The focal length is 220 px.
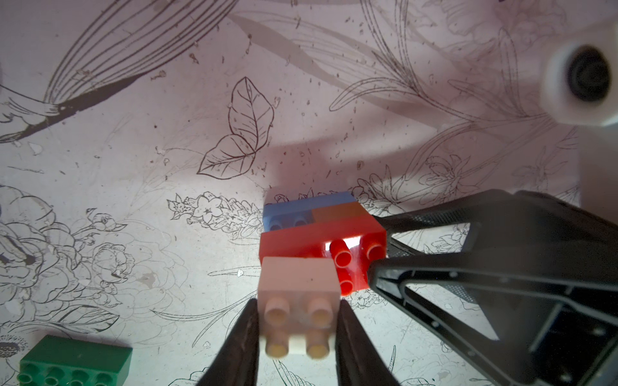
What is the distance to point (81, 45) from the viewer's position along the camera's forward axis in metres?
0.12

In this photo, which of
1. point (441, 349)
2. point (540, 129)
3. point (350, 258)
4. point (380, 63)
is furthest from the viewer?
point (441, 349)

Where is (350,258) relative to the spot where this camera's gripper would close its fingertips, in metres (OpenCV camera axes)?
(0.025, -0.019, 0.010)

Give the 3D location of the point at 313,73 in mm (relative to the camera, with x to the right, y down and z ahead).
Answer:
(9, -68, 136)

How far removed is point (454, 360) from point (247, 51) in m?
0.33

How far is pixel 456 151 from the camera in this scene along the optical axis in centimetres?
16.2

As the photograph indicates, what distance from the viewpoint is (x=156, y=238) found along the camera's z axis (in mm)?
157

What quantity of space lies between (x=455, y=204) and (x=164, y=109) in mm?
182

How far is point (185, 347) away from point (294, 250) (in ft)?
0.53

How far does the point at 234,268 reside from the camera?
17.1 centimetres

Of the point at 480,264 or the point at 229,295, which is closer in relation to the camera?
the point at 480,264

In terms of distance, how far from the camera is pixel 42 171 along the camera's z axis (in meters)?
0.14

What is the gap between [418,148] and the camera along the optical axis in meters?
0.16

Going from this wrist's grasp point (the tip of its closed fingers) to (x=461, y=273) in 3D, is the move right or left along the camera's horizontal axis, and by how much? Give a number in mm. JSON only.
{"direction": "right", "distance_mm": 67}

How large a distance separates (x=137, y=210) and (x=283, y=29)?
0.15 meters

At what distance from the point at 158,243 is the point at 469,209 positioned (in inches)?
8.01

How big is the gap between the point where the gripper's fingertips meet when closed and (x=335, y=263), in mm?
26

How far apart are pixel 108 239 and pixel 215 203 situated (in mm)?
79

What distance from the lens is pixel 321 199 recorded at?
154 millimetres

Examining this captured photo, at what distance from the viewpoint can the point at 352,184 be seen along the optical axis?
16.0 cm

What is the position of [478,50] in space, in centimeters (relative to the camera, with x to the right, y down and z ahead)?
(11.8, -8.6, 14.2)

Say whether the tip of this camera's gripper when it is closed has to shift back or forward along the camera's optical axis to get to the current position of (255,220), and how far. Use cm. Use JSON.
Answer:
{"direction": "forward", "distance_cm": 6.5}

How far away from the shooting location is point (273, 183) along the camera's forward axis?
0.15 metres

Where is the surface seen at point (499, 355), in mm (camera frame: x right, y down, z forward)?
(86, 67, 93)

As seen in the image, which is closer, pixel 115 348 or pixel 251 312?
pixel 251 312

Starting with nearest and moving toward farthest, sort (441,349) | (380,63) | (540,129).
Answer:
(380,63) → (540,129) → (441,349)
